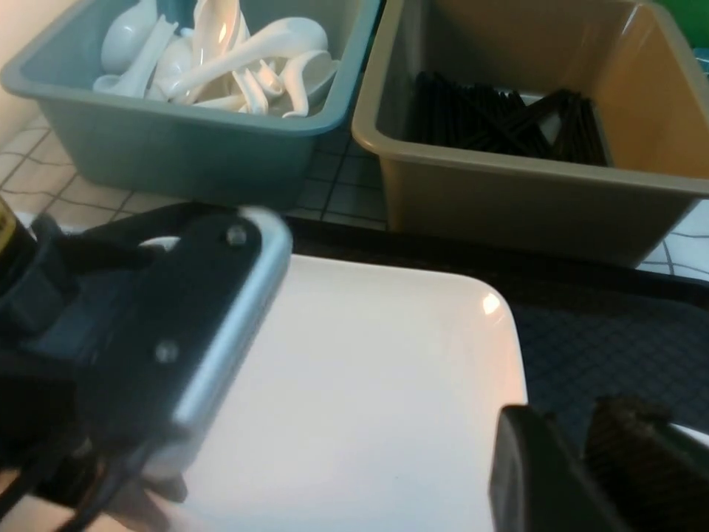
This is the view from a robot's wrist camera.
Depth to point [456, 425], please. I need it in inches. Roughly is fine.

Around 14 in

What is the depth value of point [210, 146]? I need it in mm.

Around 438 mm

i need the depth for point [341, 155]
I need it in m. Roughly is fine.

Around 0.55 m

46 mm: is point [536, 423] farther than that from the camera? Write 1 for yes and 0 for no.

1

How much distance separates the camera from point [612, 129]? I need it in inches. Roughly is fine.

Around 23 in

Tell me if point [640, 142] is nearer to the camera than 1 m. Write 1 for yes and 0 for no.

1

